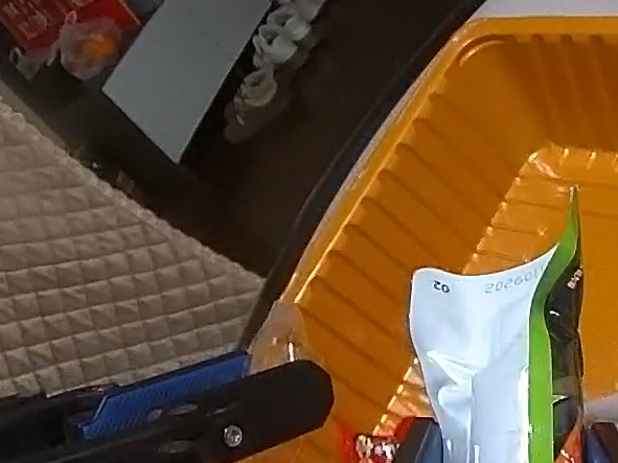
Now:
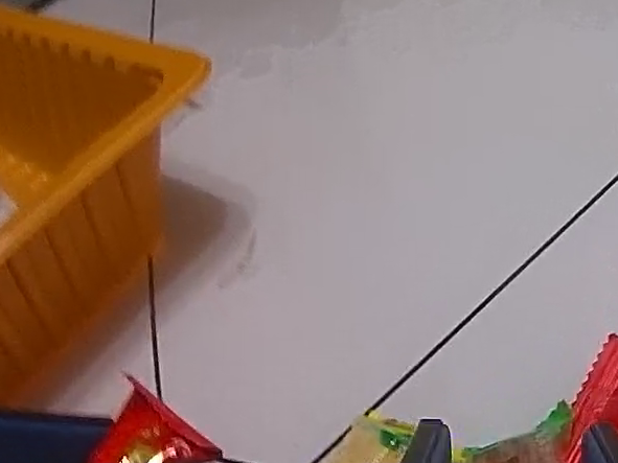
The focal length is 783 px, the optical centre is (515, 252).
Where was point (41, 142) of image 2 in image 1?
out of view
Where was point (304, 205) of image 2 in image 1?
out of view
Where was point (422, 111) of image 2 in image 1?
out of view
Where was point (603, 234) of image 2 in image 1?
out of view
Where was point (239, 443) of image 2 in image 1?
out of view
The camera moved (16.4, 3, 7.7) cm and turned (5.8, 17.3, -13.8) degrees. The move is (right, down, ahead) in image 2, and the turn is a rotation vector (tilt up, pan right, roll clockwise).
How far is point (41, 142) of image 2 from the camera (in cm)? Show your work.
Same point in image 1: out of view, so can't triangulate
Estimated depth ≈ 29.2 cm
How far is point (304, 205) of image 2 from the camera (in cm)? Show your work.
Same point in image 1: out of view, so can't triangulate
Estimated depth ≈ 28.0 cm
